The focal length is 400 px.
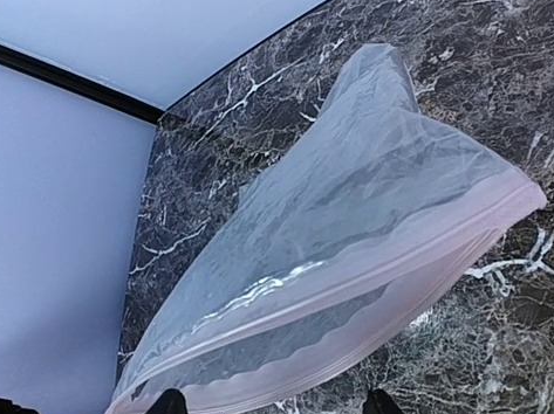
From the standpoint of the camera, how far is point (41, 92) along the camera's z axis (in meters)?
0.728

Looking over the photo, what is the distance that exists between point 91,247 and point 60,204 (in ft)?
0.360

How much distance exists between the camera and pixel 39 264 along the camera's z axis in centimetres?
67.6

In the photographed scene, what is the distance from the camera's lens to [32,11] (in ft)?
1.856

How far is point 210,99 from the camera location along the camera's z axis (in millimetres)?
677

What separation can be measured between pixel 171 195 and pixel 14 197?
32.4 cm

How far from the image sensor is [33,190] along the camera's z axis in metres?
0.691

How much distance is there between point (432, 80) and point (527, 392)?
0.903 ft

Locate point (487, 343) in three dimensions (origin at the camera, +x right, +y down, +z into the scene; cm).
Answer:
(14.9, 9.6, 24.6)

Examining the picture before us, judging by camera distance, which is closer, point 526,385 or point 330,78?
point 526,385

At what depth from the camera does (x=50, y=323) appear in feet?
2.192

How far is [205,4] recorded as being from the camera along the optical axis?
1.840 feet

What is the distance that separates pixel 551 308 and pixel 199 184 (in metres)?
0.511

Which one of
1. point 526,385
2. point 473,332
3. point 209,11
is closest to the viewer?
point 526,385

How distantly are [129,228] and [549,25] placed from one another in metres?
0.805

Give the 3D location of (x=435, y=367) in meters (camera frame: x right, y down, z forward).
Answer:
(0.119, 0.121, 0.270)

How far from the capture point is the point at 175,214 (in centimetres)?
65.5

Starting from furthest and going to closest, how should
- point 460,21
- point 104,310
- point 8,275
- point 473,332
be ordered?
point 104,310
point 8,275
point 460,21
point 473,332

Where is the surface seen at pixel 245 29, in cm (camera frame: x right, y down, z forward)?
(-5.1, -29.0, 61.3)

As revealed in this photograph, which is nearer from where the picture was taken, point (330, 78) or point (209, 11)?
point (330, 78)

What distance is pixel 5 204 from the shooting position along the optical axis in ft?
2.128

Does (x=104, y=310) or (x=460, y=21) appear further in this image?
(x=104, y=310)

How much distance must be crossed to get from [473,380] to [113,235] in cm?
73.2
